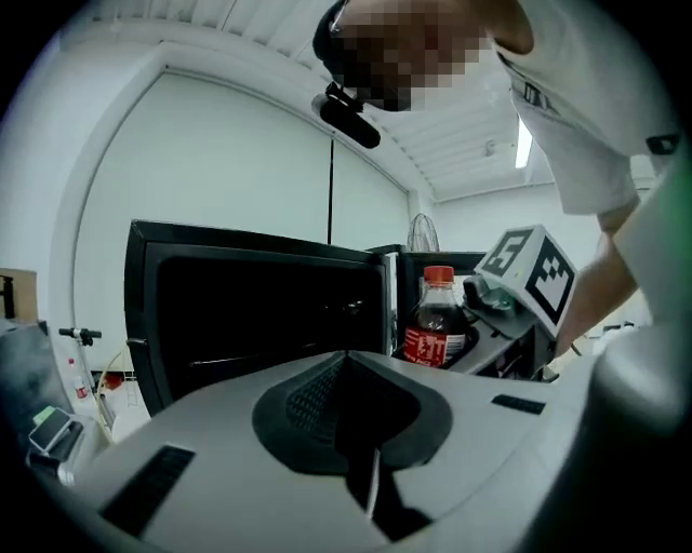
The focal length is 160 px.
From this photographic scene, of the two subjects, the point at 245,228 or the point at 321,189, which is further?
the point at 321,189

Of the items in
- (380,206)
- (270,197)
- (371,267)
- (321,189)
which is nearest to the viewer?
(371,267)

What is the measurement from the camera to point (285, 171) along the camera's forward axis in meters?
1.082

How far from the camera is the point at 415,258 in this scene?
26.2 cm

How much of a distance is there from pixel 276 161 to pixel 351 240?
3.107ft

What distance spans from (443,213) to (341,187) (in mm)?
2564

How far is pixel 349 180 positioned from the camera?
156.8 centimetres

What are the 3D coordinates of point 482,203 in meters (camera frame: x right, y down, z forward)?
(2.605, -1.385, 2.473)

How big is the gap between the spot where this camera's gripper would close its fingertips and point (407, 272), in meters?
0.189

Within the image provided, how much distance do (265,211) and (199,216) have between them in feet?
1.363

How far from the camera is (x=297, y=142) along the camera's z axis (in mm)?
1135

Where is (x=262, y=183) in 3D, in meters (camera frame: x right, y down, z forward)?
(-0.590, -0.637, 0.964)

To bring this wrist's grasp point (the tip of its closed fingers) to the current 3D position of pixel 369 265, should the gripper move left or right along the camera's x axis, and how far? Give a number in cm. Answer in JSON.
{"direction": "right", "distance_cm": 2.9}

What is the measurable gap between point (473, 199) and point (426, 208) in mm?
1079

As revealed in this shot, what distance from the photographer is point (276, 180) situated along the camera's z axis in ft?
3.396

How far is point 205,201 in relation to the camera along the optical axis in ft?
2.383

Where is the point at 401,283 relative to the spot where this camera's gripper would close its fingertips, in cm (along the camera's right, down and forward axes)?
(8.5, -3.9, 16.2)

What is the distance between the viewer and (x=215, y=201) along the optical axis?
767 millimetres

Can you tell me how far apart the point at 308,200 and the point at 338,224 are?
34.9cm

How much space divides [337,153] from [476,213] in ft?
9.223

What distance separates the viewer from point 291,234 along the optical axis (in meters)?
1.133

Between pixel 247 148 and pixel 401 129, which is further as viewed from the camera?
pixel 401 129

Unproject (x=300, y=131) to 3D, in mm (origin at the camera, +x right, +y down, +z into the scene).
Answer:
(-424, -1284, 1142)

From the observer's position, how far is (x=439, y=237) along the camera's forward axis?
9.909ft

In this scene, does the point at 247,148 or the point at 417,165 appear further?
the point at 417,165

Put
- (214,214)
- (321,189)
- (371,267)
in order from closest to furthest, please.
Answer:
(371,267) → (214,214) → (321,189)
